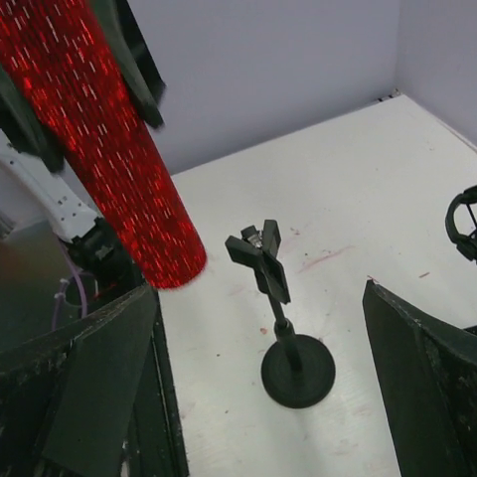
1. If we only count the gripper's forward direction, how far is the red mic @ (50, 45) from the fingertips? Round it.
The approach depth from the fingertips to the red mic @ (50, 45) is about 7 cm.
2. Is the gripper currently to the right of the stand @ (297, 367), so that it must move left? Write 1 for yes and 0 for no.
0
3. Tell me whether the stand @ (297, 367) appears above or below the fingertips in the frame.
The stand @ (297, 367) appears below the fingertips in the frame.
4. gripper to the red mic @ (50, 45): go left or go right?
The red mic @ (50, 45) is positioned to the gripper's left.
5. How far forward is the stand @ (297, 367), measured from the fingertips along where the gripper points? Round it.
Moving straight along its axis, the tool tip reaches the level of the stand @ (297, 367) after 14 cm.
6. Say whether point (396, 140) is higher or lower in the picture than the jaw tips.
Point (396, 140) is higher in the picture.
